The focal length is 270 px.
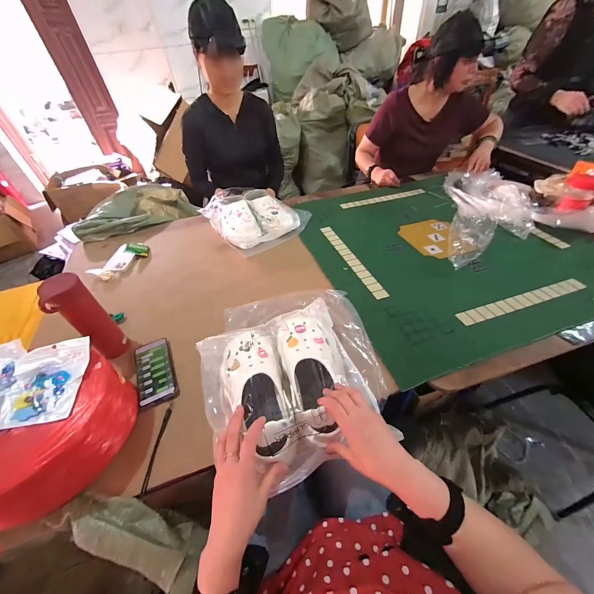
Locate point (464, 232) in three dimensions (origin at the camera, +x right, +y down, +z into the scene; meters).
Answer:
(0.532, -0.204, 0.841)

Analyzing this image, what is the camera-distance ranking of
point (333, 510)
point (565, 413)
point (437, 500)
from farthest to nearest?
point (565, 413)
point (333, 510)
point (437, 500)

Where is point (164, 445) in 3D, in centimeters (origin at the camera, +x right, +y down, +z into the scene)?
(-24.8, 27.9, 49.8)

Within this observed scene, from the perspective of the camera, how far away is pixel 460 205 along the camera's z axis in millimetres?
1117

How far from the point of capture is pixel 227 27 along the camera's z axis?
2.785 ft

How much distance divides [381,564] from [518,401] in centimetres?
130.9

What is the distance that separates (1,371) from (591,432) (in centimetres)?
185.8

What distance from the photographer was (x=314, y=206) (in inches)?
44.74

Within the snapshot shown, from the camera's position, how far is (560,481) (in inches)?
44.02

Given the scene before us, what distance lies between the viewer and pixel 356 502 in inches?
19.61

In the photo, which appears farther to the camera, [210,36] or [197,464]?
[210,36]

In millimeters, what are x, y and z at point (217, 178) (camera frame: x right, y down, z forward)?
(-396, -589, 1320)

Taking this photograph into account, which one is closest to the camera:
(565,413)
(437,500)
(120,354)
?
(437,500)

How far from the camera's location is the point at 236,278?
81.9 centimetres

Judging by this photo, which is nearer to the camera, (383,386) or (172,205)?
(383,386)

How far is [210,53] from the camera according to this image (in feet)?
2.902

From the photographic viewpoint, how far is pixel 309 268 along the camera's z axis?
846 mm

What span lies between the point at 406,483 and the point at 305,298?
0.486 meters

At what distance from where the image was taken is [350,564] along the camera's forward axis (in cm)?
37.4

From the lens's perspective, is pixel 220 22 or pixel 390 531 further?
pixel 220 22

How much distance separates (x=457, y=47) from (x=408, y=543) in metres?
1.589

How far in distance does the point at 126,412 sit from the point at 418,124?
1677mm

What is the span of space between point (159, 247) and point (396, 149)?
51.60 inches
